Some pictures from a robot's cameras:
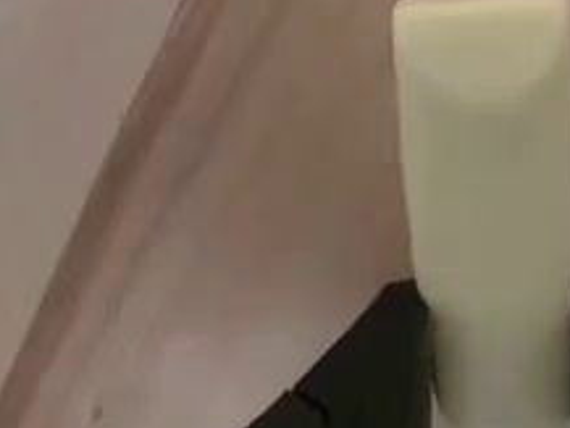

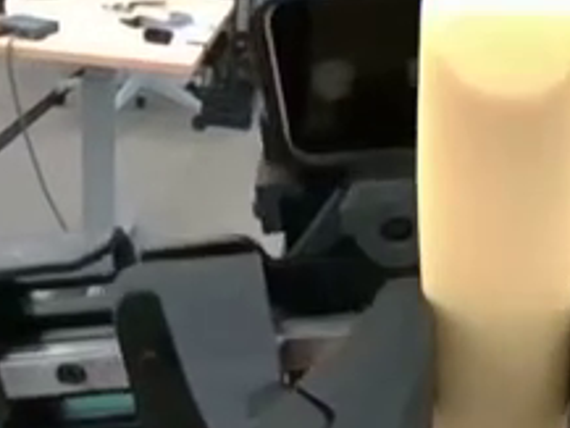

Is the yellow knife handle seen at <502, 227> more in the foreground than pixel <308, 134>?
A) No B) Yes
B
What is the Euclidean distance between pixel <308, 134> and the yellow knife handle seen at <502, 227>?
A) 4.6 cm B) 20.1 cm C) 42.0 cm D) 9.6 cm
D
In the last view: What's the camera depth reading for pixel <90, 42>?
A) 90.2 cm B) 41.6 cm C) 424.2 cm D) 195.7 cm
D
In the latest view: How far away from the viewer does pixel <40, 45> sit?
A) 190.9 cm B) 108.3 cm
A
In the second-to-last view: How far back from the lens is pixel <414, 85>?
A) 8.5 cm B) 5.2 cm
A
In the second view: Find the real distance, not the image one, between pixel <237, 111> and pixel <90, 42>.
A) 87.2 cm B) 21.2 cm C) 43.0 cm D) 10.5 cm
C
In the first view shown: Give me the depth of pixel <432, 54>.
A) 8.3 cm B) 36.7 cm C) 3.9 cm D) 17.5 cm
A
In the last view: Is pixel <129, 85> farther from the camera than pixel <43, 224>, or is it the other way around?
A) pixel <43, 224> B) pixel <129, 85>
B
